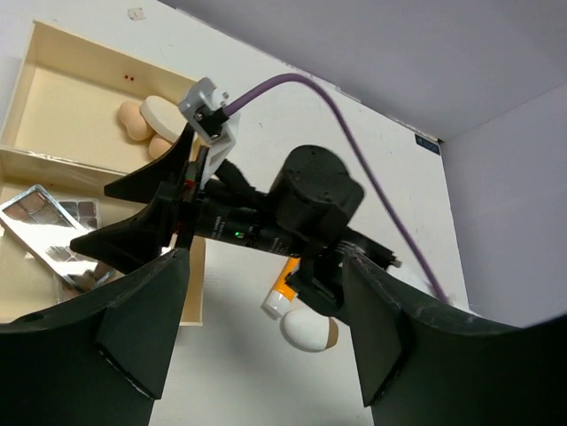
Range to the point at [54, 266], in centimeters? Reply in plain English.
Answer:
The estimated depth of the point at [54, 266] from the camera is 37.5 cm.
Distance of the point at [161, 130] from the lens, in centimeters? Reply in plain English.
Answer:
Looking through the camera, the point at [161, 130] is about 46.4 cm away.
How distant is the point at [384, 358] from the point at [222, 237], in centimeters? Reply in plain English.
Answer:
The point at [222, 237] and the point at [384, 358] sit about 23.9 cm from each other.
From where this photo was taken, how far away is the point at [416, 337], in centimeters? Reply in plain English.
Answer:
The camera sees the point at [416, 337] at a depth of 6.8 cm.
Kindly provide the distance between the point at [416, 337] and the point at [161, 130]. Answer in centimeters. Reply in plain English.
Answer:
The vector from the point at [416, 337] to the point at [161, 130] has a length of 45.7 cm.
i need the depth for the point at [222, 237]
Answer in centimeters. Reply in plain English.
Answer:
The distance between the camera and the point at [222, 237] comes out to 31.4 cm.
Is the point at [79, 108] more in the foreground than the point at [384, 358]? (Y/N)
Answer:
N
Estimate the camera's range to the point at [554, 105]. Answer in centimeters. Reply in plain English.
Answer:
From where the picture was taken, the point at [554, 105] is about 81.3 cm away.
